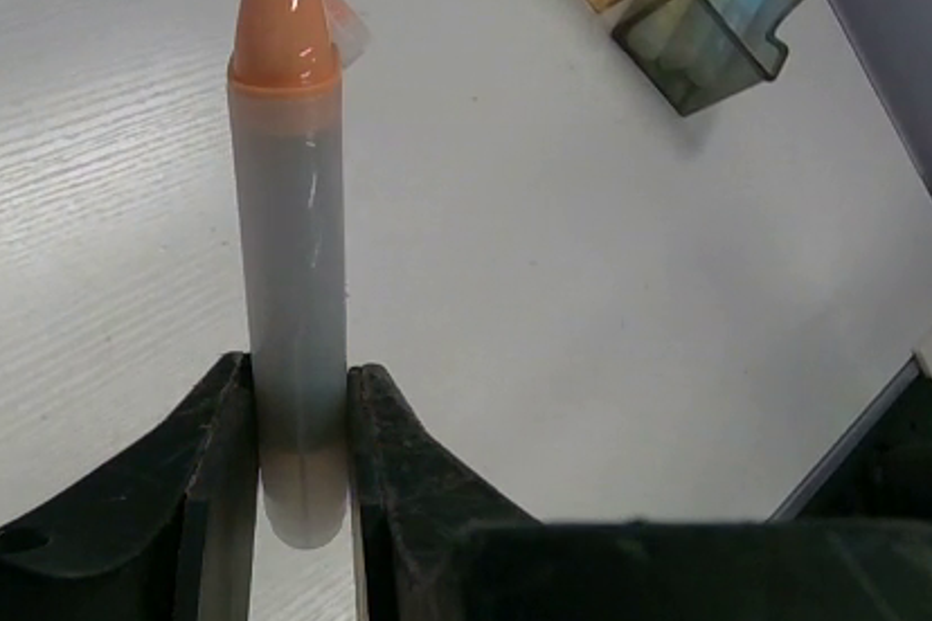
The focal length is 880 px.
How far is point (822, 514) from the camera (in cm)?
51.6
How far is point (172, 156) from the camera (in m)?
0.373
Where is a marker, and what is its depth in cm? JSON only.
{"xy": [284, 82], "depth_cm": 10.4}
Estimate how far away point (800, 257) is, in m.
0.572
